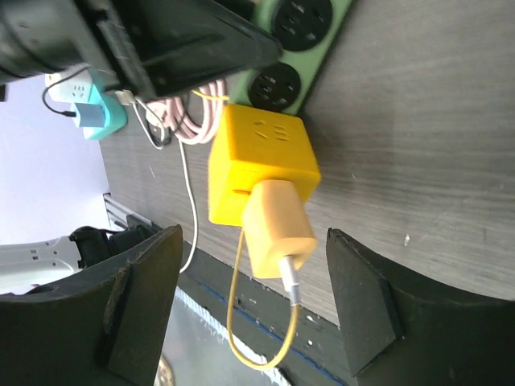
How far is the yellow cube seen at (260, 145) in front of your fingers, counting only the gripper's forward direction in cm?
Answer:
5.6
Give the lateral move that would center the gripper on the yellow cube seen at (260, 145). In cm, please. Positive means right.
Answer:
0.3
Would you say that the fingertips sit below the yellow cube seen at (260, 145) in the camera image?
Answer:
yes
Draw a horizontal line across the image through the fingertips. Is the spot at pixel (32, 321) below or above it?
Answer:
below
